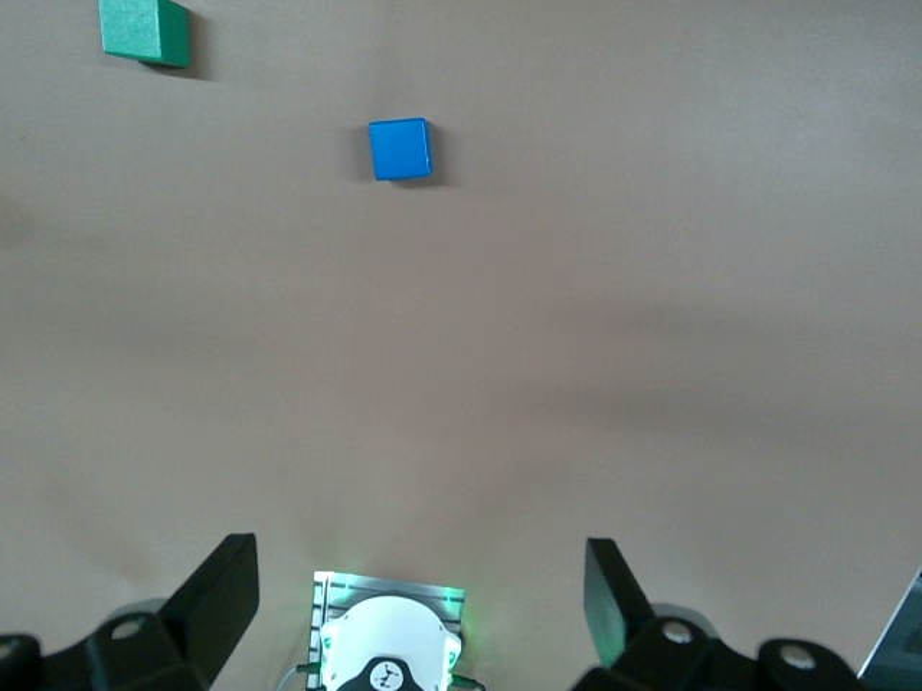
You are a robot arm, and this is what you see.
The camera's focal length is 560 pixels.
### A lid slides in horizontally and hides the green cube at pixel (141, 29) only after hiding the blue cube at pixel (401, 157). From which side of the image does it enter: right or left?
right

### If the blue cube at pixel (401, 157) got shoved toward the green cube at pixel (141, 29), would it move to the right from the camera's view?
no

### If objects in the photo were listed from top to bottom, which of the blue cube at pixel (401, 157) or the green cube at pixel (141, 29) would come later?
the blue cube

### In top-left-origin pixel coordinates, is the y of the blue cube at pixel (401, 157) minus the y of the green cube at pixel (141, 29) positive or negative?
positive

